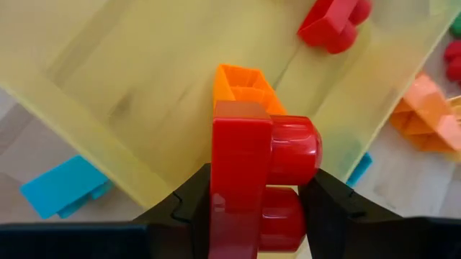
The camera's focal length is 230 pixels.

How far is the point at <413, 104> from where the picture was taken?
19.6 centimetres

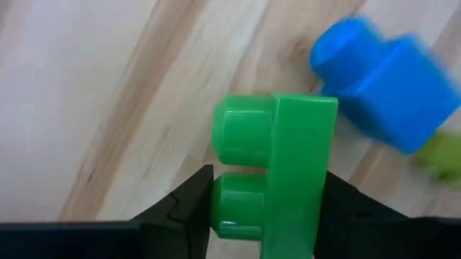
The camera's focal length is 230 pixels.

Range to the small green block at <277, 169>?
7.7 centimetres

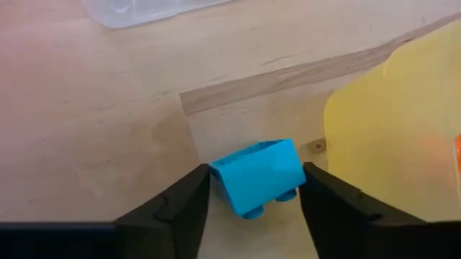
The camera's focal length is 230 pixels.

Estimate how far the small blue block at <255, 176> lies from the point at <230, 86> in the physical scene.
5.4 centimetres

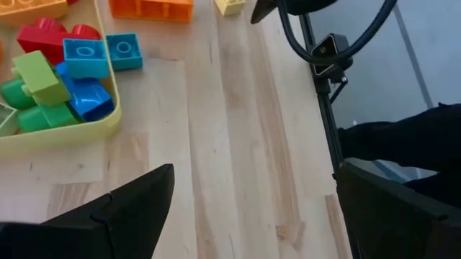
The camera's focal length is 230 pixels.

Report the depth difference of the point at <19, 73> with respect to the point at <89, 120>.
-4.4 centimetres

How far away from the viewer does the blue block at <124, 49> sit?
25.6 centimetres

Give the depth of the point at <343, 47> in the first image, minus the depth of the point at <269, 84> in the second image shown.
6.8 centimetres

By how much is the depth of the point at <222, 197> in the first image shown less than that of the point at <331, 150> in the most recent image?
24.1 centimetres

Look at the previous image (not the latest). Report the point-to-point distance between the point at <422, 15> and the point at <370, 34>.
5.0 centimetres

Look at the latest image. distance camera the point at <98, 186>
22.4 centimetres

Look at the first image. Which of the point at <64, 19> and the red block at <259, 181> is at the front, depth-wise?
The red block at <259, 181>

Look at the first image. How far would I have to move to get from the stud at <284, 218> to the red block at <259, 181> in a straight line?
2.1 centimetres

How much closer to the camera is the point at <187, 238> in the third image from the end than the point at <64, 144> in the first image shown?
7.5 centimetres

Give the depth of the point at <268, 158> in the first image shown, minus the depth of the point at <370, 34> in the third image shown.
-7.8 centimetres

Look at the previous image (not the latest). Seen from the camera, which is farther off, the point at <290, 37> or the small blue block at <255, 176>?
The point at <290, 37>

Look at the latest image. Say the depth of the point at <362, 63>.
159.0 centimetres

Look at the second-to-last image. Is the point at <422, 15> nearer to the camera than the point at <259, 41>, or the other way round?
The point at <259, 41>

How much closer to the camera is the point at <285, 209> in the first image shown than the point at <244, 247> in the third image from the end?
4.8 centimetres

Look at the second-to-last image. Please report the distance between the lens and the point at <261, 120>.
12.4 centimetres

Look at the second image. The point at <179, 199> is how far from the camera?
7.1 centimetres

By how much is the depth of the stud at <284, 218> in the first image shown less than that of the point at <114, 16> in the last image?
19.6 centimetres

